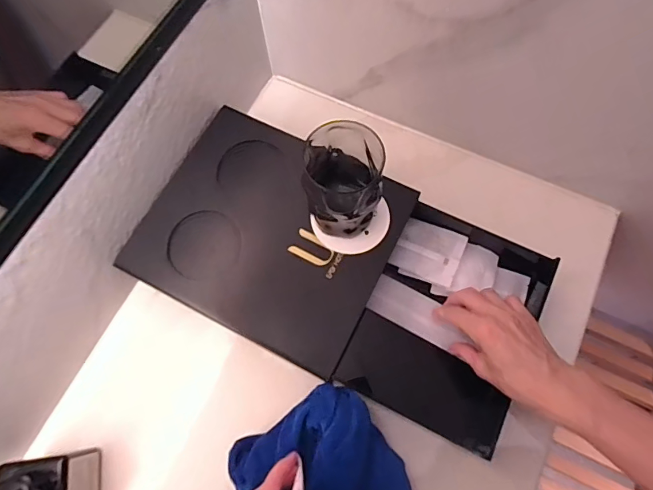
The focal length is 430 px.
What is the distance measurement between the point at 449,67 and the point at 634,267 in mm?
425

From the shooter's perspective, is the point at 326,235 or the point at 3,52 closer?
the point at 326,235

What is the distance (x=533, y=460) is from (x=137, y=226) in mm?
498

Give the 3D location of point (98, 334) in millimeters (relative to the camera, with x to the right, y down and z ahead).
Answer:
(-265, 104, 504)

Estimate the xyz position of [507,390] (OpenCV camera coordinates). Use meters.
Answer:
(0.163, 0.130, 0.389)

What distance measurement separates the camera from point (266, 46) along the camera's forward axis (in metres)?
0.58

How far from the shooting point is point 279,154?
19.86 inches

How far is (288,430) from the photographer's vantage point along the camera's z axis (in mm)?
421

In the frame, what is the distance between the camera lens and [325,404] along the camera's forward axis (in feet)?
1.35

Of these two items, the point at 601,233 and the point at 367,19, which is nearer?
the point at 367,19

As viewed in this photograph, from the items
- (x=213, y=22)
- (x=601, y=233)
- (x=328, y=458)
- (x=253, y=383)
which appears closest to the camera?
(x=328, y=458)

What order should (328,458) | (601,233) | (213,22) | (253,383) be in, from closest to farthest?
(328,458) → (213,22) → (601,233) → (253,383)

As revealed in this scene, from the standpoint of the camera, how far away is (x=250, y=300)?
44.9 centimetres

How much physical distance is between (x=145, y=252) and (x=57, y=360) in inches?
5.77

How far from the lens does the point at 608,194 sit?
0.54 meters

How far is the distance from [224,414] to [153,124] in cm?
49.6

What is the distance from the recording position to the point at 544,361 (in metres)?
0.38

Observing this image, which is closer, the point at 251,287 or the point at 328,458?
the point at 328,458

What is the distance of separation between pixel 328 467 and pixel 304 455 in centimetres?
3.3

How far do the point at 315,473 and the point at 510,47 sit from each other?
0.44 m

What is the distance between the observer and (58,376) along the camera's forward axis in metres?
0.48

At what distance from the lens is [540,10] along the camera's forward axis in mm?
369

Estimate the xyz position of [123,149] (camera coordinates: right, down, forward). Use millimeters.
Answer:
(-191, -90, 409)
